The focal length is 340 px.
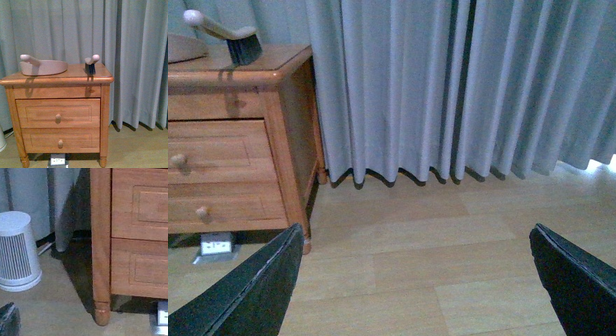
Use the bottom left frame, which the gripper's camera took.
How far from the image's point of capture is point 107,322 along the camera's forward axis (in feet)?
2.718

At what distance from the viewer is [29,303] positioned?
3.016ft

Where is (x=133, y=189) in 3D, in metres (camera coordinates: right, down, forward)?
(0.093, -0.116, 0.621)

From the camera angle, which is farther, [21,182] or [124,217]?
[21,182]

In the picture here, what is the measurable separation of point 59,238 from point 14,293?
221 millimetres

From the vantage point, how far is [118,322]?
0.843 metres

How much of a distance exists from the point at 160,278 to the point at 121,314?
0.185 meters

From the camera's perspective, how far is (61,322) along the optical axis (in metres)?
0.856

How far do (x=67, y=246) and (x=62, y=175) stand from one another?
23.7 cm

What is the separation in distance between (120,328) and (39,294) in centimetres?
25.4

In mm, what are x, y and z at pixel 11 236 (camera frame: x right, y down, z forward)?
(-185, -39, 896)

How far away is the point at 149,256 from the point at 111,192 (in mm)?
167

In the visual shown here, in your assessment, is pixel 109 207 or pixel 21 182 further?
pixel 21 182

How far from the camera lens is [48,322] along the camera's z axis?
85.5 cm

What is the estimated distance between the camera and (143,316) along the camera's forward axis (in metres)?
0.851

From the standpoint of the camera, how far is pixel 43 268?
3.456 ft

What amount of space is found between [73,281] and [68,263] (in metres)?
0.090

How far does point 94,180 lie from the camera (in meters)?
0.614

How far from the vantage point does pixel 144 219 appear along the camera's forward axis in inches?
25.69

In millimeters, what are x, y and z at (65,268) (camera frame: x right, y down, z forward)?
(-55, 49, 1048)
